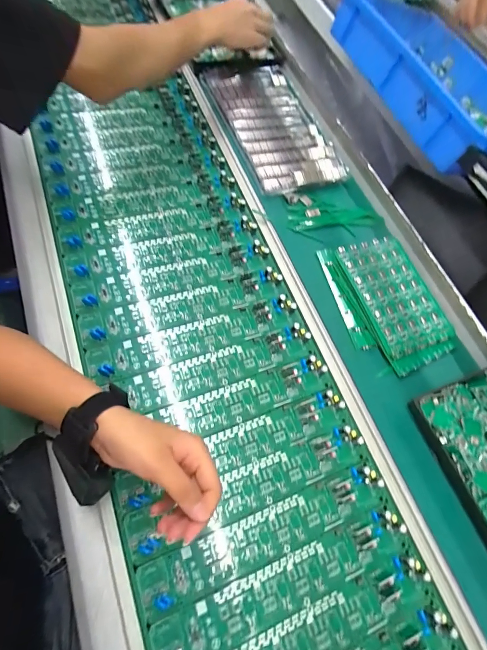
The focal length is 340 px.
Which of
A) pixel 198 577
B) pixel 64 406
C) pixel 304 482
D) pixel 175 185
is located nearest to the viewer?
pixel 64 406

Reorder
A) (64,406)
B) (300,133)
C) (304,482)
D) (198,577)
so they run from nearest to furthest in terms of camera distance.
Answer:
1. (64,406)
2. (198,577)
3. (304,482)
4. (300,133)

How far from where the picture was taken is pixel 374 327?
45.7cm

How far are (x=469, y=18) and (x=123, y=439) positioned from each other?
0.945m

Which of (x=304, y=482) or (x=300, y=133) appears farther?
(x=300, y=133)

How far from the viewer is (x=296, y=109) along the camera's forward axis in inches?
24.90

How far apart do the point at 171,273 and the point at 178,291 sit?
0.031 metres

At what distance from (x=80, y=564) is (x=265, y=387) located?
258 mm

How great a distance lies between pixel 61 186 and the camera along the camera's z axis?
19.68 inches

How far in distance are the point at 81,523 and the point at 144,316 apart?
0.770 ft

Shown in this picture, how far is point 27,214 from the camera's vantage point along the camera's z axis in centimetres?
48.6

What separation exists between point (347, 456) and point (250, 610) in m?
0.186

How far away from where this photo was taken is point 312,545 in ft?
1.186

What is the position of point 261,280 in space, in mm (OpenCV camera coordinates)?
(26, -64, 485)

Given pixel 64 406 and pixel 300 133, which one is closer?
pixel 64 406

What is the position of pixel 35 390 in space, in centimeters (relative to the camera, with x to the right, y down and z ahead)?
(-19.0, 6.0, 30.7)

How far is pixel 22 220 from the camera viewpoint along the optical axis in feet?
1.616

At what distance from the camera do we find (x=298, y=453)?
39.8 centimetres

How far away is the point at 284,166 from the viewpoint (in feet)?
1.847

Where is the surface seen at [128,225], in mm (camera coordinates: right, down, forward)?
(-170, -147, 497)

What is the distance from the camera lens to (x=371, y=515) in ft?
1.257

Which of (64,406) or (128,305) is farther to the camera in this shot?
(128,305)

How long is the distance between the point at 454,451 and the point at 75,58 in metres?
0.638
